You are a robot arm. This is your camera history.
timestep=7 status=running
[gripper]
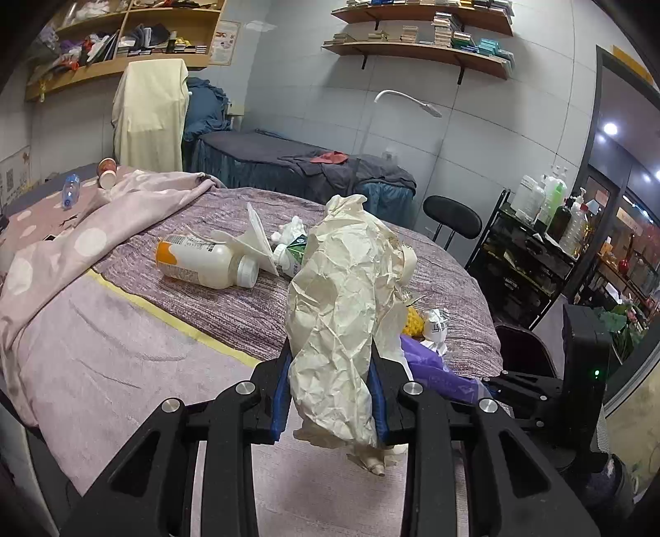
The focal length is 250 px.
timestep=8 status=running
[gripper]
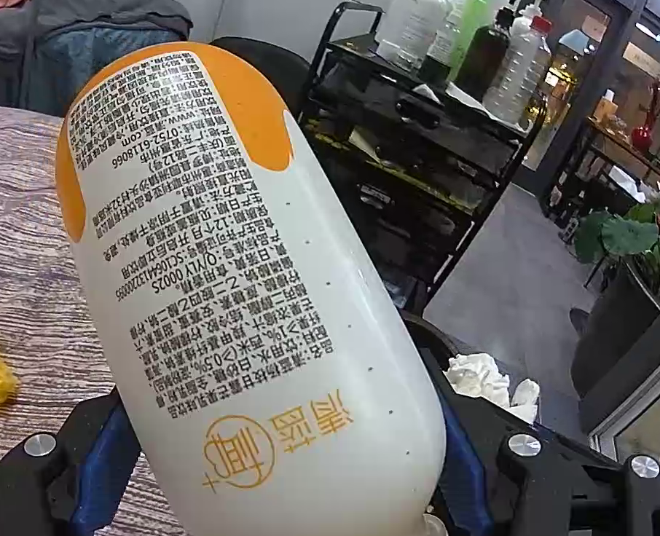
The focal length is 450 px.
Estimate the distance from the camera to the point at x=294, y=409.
6.7 centimetres

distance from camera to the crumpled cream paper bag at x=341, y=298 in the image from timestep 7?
9.5 centimetres

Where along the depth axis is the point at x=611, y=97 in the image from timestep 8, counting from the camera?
331.2 centimetres

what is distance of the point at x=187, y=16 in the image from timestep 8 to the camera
100.8 centimetres

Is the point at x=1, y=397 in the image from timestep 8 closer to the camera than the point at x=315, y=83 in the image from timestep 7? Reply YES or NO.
YES

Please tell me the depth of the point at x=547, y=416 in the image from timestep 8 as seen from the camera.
146.5 centimetres

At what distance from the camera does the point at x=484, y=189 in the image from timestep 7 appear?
106.7 centimetres

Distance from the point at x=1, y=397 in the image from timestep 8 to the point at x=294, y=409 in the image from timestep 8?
22.1 centimetres

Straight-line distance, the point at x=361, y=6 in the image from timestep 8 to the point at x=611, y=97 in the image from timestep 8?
381.5 centimetres

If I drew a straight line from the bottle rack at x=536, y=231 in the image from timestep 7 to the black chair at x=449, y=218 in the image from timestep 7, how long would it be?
47.6 centimetres

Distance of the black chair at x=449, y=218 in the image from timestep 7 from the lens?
105.6 centimetres

